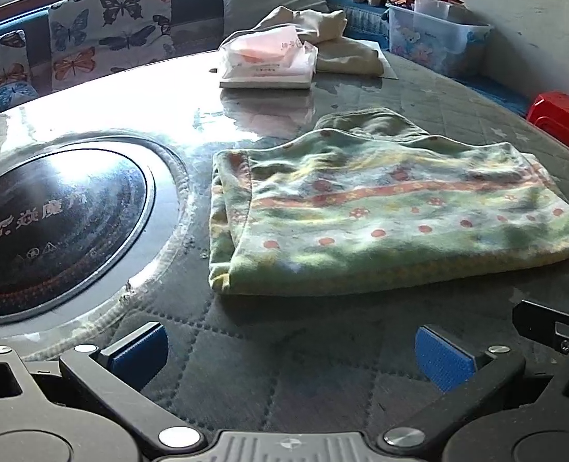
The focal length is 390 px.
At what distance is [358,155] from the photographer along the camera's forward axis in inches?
12.60

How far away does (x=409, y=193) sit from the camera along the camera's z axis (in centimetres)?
28.0

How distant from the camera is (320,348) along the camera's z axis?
20.9cm

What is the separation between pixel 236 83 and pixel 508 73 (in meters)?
1.506

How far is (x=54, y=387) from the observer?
8.1 centimetres

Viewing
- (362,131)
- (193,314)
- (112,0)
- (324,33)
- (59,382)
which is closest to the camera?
(59,382)

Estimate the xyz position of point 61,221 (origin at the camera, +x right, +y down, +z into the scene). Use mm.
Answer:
(-191, -8, 291)

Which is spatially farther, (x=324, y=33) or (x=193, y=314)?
(x=324, y=33)

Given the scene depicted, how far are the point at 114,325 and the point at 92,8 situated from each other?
178.5 centimetres

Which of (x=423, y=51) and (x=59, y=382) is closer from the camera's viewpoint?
(x=59, y=382)

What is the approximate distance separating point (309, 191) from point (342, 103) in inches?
8.83

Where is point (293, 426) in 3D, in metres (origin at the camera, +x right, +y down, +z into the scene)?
(0.004, 0.097, 0.175)

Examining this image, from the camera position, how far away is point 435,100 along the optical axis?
48.3cm

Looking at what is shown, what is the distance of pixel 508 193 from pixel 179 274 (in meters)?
0.272

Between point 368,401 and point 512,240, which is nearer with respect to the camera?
point 368,401

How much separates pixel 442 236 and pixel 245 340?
0.470 ft

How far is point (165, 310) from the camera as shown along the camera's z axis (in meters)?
0.226

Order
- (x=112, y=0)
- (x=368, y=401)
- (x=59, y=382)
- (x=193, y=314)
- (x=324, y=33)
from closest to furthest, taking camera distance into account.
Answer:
(x=59, y=382)
(x=368, y=401)
(x=193, y=314)
(x=324, y=33)
(x=112, y=0)

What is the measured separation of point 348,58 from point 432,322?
0.449 m

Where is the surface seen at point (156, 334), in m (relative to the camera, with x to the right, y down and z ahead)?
(-0.046, 0.036, 0.128)

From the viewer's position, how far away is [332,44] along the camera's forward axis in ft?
1.871

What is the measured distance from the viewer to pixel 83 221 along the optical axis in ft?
0.958

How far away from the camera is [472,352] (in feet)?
0.317
